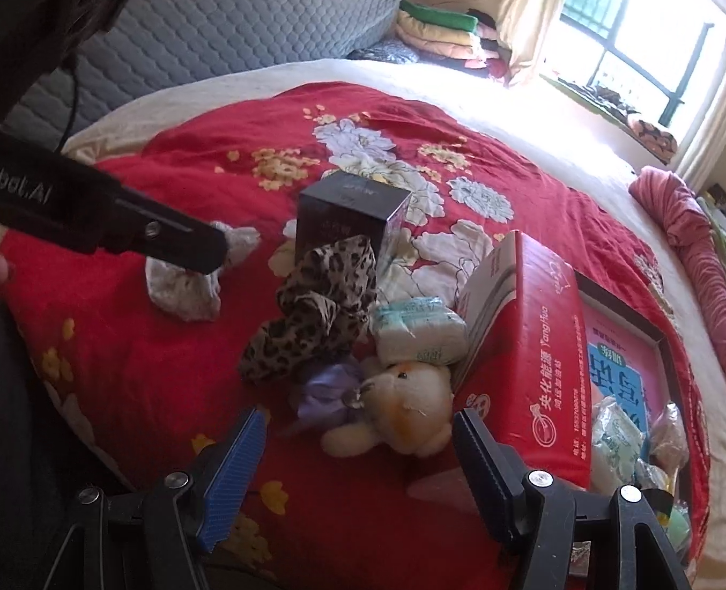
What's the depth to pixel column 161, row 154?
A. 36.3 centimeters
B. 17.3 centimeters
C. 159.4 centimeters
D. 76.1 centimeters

A.

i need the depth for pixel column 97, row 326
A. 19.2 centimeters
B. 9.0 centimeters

A.

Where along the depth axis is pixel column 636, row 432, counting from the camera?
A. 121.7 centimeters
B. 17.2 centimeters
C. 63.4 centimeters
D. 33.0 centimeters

B.

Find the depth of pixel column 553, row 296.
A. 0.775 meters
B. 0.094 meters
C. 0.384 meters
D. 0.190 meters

D.

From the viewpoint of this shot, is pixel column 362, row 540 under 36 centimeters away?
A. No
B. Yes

B.

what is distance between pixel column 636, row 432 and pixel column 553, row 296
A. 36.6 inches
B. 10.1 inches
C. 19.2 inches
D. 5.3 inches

D.

